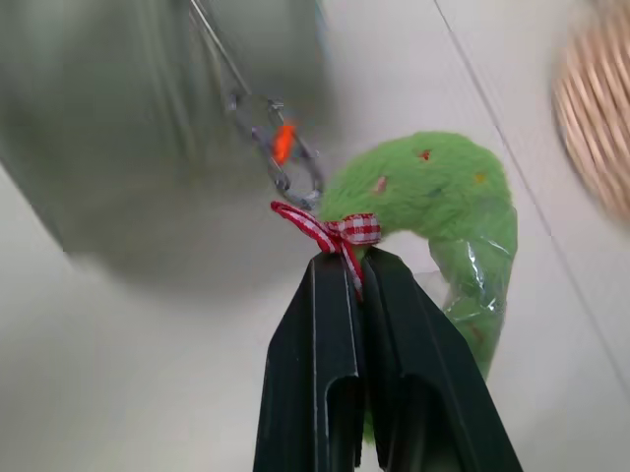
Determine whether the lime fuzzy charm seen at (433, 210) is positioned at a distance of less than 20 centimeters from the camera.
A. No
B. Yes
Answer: B.
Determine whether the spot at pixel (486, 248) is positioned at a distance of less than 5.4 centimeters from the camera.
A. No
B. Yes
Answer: A.
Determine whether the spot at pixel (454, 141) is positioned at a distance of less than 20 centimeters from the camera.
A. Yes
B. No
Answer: A.
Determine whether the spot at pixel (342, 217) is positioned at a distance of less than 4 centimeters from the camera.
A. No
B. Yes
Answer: A.
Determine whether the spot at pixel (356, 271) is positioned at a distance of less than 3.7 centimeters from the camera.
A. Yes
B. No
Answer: B.
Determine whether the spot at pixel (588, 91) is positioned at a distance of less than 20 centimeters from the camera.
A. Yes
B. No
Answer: B.
